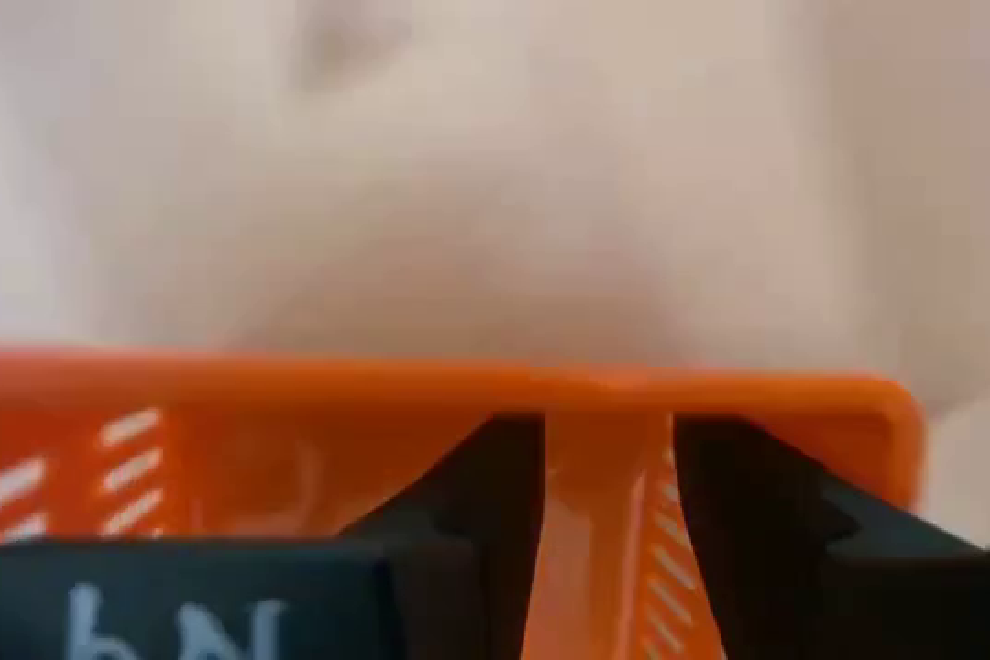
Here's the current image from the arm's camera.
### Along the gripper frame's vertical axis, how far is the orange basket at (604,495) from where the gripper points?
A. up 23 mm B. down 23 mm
B.

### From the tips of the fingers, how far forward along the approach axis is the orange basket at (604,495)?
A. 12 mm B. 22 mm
A.

